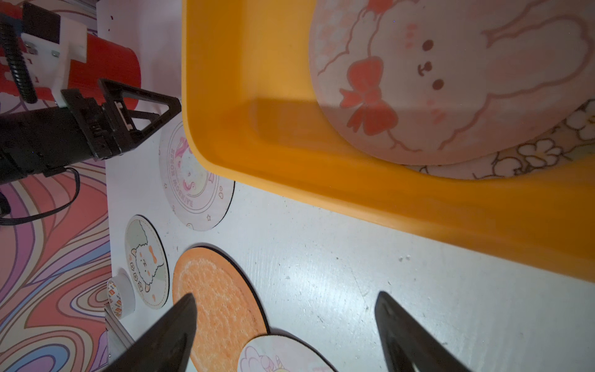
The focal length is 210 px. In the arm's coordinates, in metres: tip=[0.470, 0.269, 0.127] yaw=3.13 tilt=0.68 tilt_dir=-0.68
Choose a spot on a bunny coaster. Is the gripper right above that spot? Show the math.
Bunny coaster: at (451, 81)
Going straight down, the gripper lands at: (357, 239)
Offset right in the image ≈ 0.062 m
Offset up in the image ≈ 0.113 m
Image right, in the arm's axes = (cos(yaw), sin(yaw)) = (cos(3.13), sin(3.13)) = (-1.000, 0.012)
Image up, in the arm's axes = (-sin(yaw), cos(yaw)) = (-0.012, -1.000)
Move = offset right * image right + offset up * image up = 0.062 * (-1.000, 0.012) + 0.113 * (-0.012, -1.000) = (-0.063, -0.112) m
New position = tip + move = (0.470, 0.269) + (-0.063, -0.112) = (0.407, 0.157) m
Distance to move = sqrt((-0.063)^2 + (-0.112)^2) = 0.129 m
Lined up (within 0.02 m)? 0.129 >= 0.02, so no
